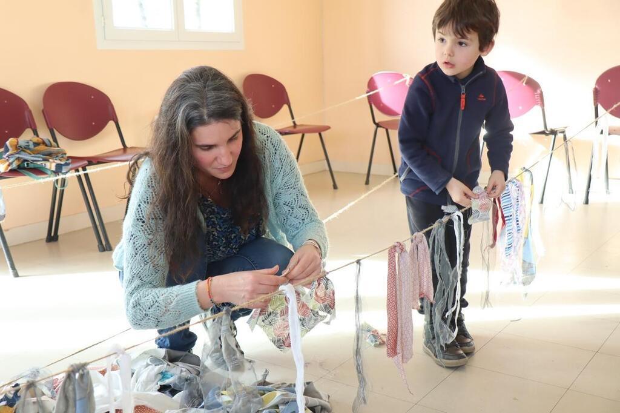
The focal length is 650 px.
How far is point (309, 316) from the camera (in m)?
1.893
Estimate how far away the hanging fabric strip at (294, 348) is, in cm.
142.8
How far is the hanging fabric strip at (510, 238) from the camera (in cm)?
229.7
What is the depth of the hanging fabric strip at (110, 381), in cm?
119.6
